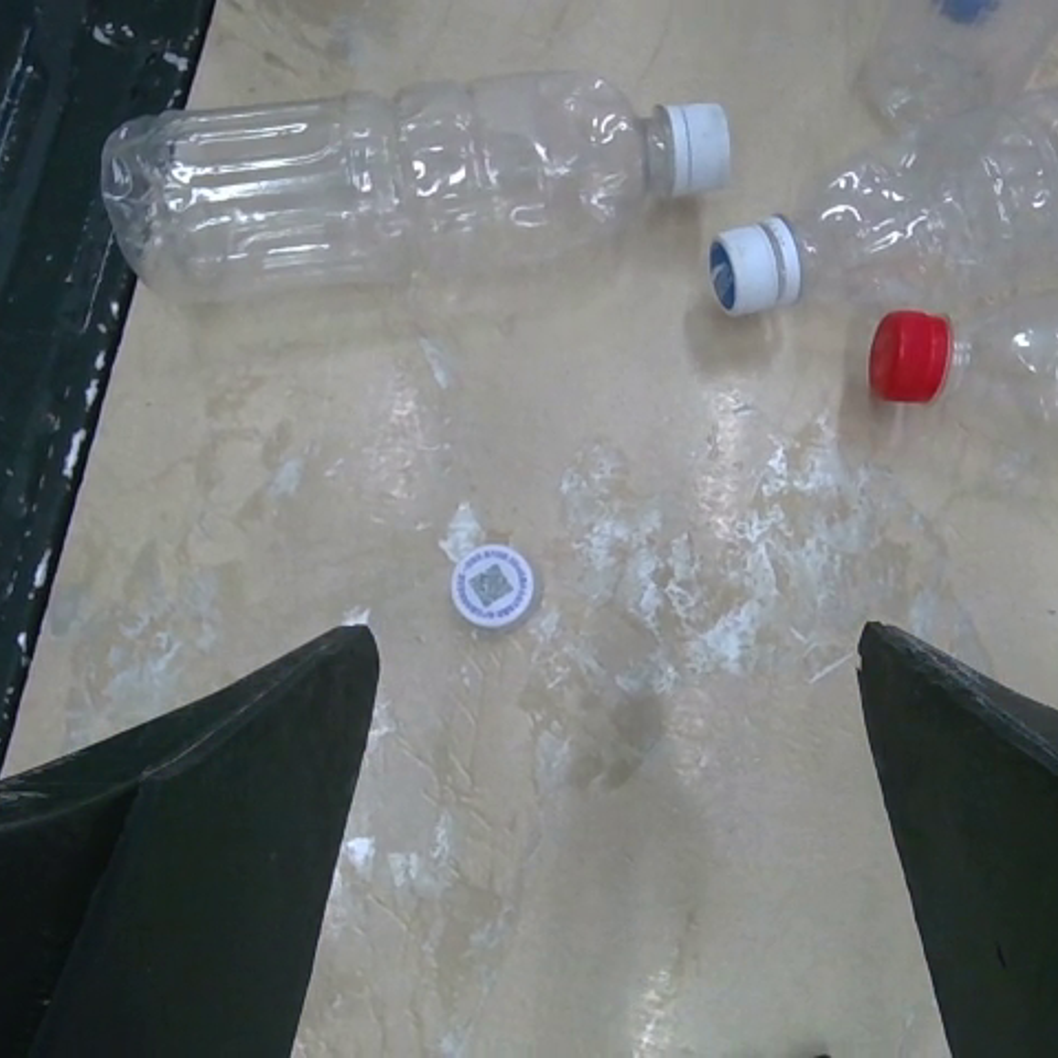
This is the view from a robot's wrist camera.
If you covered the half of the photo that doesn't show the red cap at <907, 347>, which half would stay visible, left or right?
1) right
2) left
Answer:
1) right
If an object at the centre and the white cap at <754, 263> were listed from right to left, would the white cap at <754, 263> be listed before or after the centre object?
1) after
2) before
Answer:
2) before
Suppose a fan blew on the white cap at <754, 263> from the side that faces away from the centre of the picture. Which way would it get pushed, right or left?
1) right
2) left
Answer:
2) left
